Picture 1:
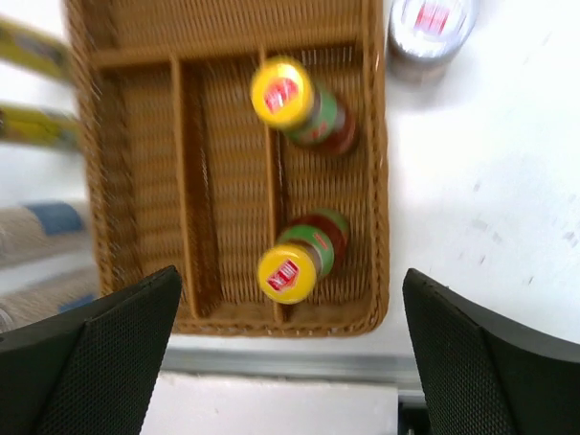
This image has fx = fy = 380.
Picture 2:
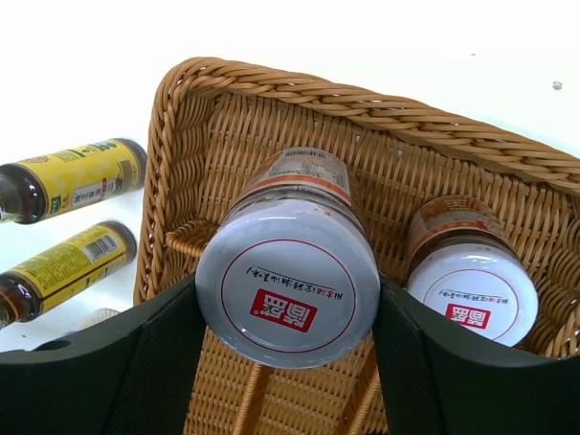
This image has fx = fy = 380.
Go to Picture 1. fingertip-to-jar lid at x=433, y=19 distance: 23 cm.
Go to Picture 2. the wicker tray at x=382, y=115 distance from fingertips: 11 cm.
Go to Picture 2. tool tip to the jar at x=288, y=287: 3 cm.
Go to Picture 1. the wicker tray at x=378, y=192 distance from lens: 33 cm.
